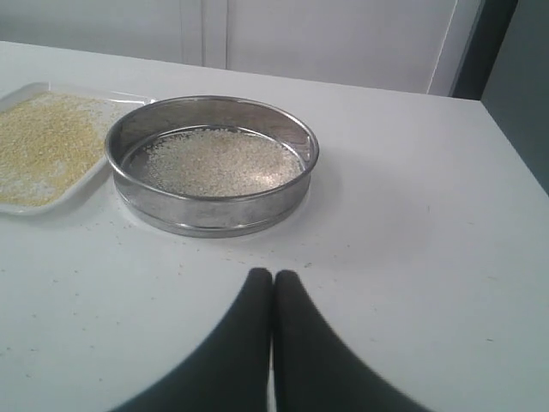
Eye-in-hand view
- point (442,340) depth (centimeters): 30.7
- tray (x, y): (47,202)
